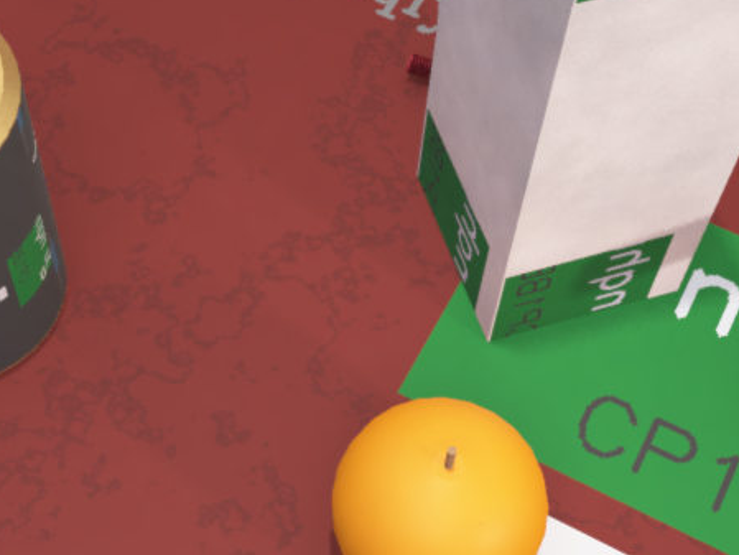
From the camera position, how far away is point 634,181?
42.3cm

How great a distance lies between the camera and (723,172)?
17.15 inches

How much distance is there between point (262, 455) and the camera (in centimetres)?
45.9

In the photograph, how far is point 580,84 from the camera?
0.37 metres

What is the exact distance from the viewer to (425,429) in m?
0.41
